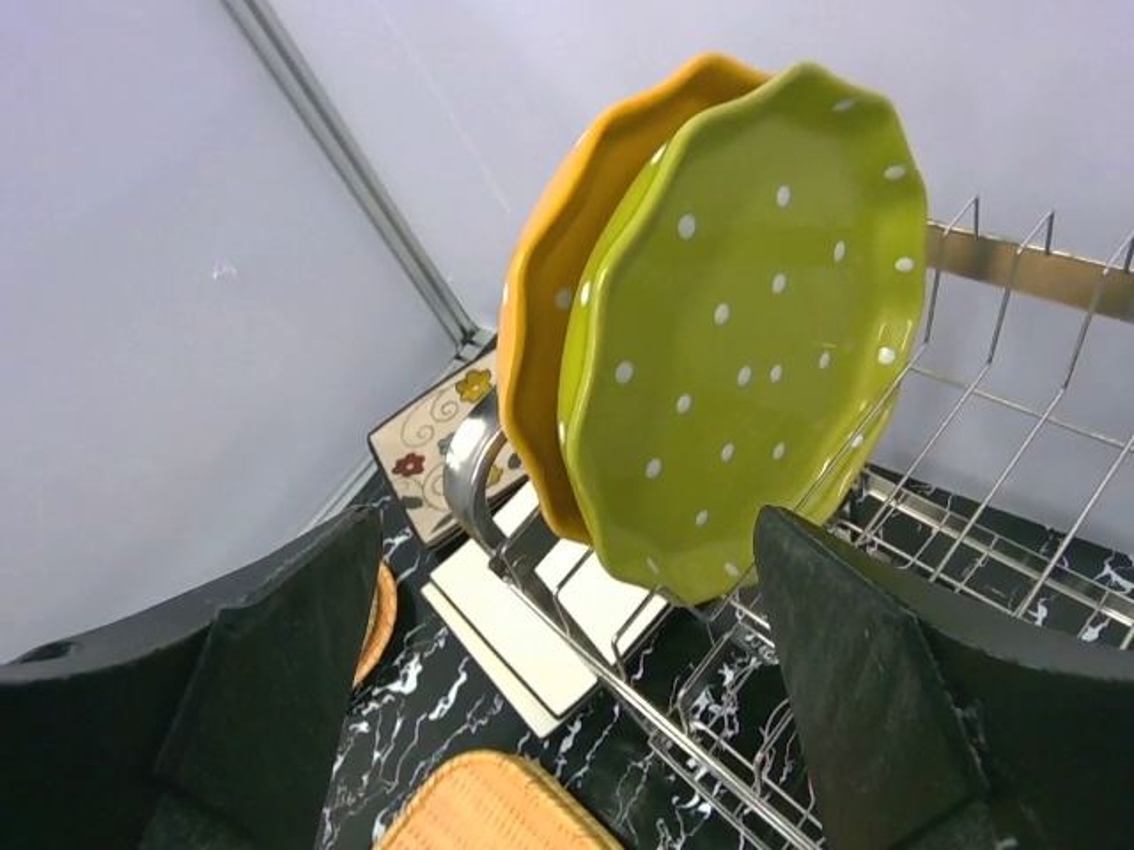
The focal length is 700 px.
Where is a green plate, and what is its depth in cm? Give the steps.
Location: (746, 310)
Endpoints: (658, 584), (825, 72)
Size in the image = sqrt((825 - 658)^2 + (584 - 72)^2) = 539 px
Actual size ≈ 18.1 cm
Distance = focal length * actual size / size in the image = 700 * 18.1 / 539 = 23.5 cm
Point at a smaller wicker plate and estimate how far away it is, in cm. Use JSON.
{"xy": [486, 801], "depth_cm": 56.5}
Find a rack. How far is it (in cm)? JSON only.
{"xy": [911, 530], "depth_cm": 56.6}
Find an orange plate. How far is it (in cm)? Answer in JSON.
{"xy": [576, 204], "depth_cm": 20.8}
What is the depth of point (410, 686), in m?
0.69
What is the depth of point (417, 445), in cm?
84.5
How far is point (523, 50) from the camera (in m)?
0.50
